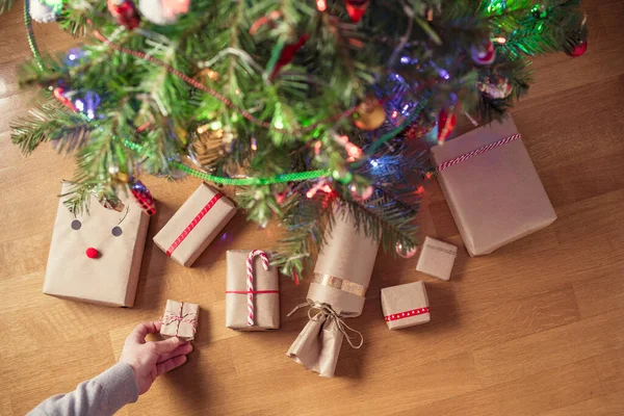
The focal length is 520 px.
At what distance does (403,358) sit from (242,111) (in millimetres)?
858

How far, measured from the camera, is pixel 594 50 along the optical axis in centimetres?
139

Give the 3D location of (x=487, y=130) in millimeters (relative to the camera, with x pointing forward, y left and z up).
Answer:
(1242, -415, 184)

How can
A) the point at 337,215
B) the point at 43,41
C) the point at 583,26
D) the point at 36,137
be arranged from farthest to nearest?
1. the point at 43,41
2. the point at 337,215
3. the point at 583,26
4. the point at 36,137

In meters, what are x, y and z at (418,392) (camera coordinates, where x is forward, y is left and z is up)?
(1.30, -0.26, -0.46)

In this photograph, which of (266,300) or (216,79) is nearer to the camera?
(216,79)

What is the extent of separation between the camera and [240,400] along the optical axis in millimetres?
1304

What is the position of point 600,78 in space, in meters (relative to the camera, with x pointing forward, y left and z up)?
(1.38, -0.76, 0.34)

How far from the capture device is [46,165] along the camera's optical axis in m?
1.38

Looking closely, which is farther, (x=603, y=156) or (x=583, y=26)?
(x=603, y=156)

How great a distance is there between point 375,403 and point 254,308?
39 cm

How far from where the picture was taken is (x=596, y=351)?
1304mm

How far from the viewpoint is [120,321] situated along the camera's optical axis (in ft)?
4.37

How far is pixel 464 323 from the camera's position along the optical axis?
1312mm

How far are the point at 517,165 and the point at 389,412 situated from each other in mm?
675

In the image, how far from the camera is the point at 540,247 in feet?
4.36

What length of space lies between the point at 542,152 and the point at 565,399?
2.04 ft

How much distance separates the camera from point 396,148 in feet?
3.52

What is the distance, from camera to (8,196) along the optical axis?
1.37 m

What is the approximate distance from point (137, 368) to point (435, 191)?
84 cm

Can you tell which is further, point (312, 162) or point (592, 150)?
point (592, 150)

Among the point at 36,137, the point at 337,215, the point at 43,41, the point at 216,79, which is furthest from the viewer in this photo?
the point at 43,41

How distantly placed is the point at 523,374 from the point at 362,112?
3.01ft
